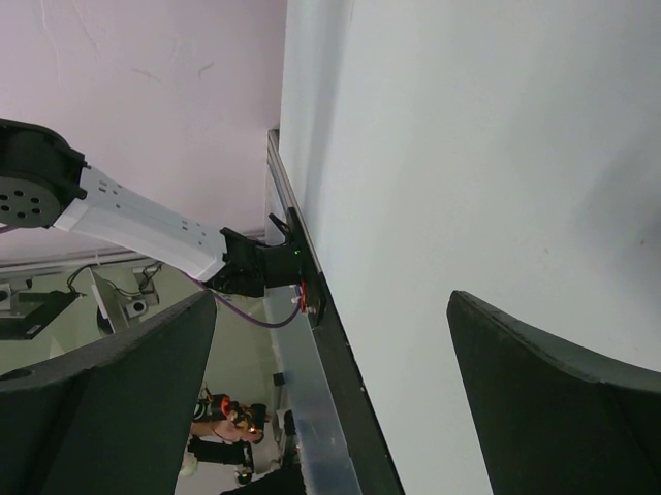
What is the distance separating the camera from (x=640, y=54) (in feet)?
0.457

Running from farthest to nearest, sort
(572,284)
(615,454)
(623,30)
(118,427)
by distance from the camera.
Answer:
(572,284) → (623,30) → (118,427) → (615,454)

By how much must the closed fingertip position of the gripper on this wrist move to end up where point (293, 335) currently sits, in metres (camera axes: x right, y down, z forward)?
(-0.080, 0.152, 0.646)

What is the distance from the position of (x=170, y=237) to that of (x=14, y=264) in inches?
25.46

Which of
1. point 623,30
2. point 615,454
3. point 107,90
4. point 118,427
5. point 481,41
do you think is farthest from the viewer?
point 107,90

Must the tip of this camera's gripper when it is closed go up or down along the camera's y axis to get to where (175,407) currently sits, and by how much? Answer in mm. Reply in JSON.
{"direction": "down", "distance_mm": 27}

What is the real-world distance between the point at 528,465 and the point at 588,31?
0.525ft

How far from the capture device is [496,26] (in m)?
0.202

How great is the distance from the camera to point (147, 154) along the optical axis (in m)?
0.761

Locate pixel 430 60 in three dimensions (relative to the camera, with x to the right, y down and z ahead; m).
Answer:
(0.061, -0.123, 0.260)

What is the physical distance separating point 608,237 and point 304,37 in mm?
474

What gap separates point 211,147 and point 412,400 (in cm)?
63.7

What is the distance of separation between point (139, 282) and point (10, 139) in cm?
68.6

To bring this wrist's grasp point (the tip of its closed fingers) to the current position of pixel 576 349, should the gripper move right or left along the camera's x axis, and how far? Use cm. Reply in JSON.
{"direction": "right", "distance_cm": 5.6}

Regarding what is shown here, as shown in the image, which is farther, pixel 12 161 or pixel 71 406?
pixel 12 161

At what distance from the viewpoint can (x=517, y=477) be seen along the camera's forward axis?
95mm

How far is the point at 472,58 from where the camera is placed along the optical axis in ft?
0.727

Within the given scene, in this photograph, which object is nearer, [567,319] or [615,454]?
[615,454]

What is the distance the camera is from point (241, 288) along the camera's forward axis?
0.582 meters

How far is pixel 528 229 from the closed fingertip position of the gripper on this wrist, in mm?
111

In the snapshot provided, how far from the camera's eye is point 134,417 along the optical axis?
3.54 inches

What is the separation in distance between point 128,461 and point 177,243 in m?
0.443

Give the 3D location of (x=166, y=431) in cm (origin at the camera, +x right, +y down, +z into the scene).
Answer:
(-4.5, 4.8, 10.6)

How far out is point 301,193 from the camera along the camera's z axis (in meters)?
0.625

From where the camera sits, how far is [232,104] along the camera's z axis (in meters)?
0.732

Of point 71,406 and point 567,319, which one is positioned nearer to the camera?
point 71,406

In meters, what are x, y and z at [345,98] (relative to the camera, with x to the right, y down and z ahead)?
(0.010, -0.153, 0.407)
